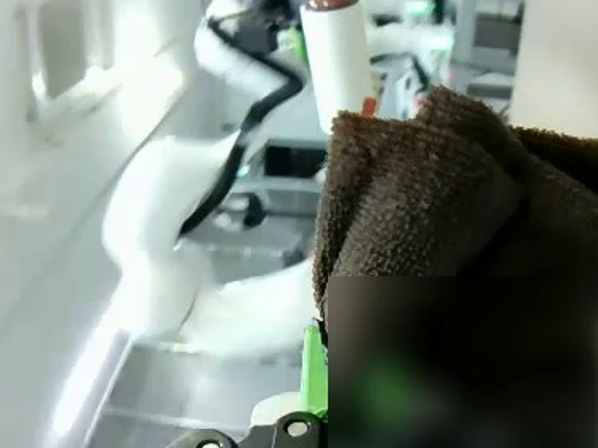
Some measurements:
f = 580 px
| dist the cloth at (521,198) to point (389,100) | 125.7 in |
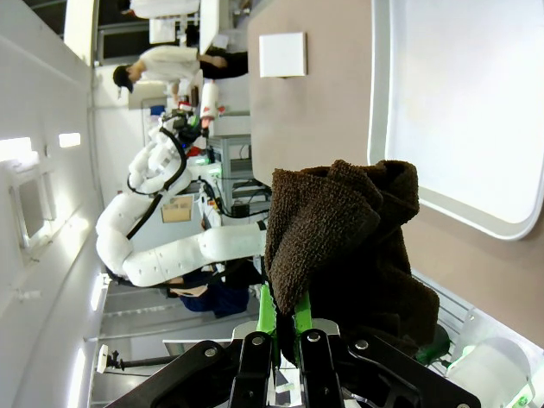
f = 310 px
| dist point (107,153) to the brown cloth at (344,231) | 254.5 in |
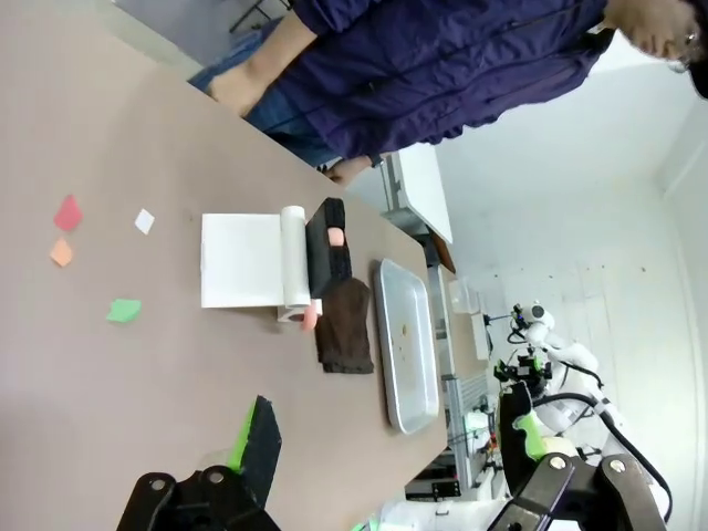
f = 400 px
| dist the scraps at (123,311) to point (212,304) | 4.1 in |
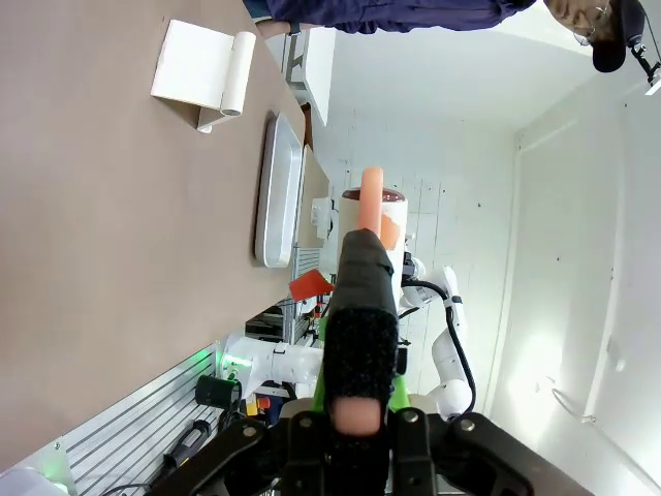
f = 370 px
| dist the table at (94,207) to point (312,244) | 99.7 in |
